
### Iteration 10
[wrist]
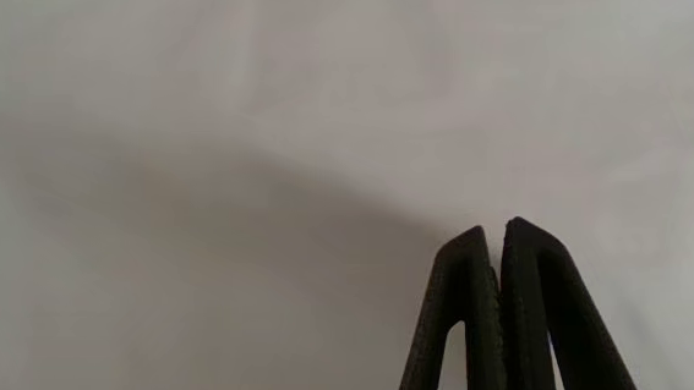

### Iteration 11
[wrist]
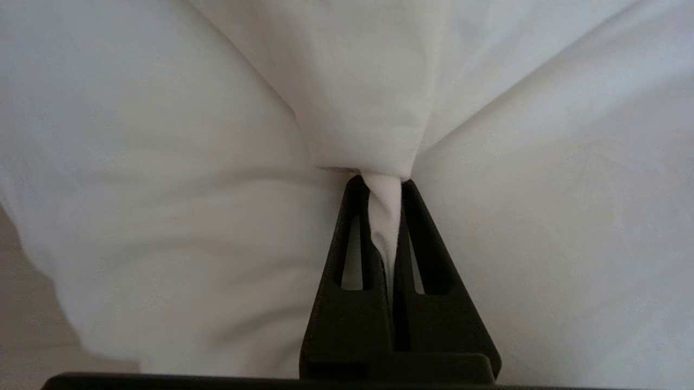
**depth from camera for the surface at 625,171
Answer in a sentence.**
Seen from the camera, the surface at 625,171 lies at a depth of 0.151 metres.

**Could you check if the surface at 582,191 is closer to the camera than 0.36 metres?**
yes

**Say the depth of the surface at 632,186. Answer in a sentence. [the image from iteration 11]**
The surface at 632,186 has a depth from the camera of 0.149 metres.

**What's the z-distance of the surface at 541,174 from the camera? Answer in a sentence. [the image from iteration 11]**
The distance between the lens and the surface at 541,174 is 0.150 metres.

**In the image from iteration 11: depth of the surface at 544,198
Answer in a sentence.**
The z-distance from the camera to the surface at 544,198 is 0.149 metres.

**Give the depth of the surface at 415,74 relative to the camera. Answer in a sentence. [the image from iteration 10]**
The surface at 415,74 appears at a camera distance of 0.147 metres.

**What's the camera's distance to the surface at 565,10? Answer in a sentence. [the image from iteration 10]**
Measured from the camera, the surface at 565,10 is 0.154 metres away.

